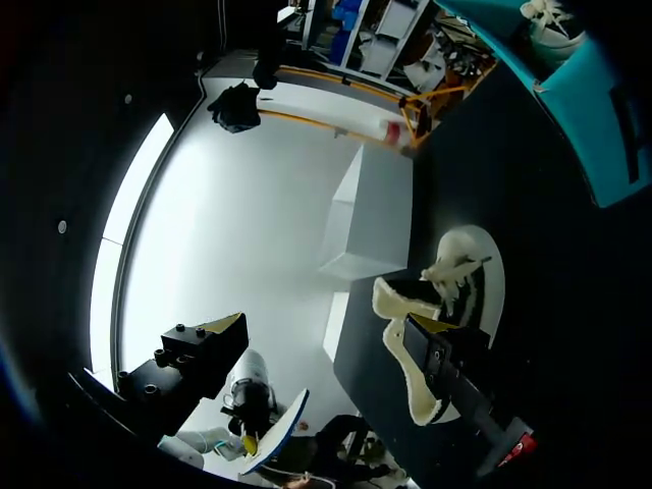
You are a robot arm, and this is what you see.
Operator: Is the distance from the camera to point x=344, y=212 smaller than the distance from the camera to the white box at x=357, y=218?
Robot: no
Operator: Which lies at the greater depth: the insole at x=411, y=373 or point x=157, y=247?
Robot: point x=157, y=247
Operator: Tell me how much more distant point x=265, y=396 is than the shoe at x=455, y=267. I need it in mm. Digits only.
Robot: 177
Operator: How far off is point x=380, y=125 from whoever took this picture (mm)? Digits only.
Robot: 2074
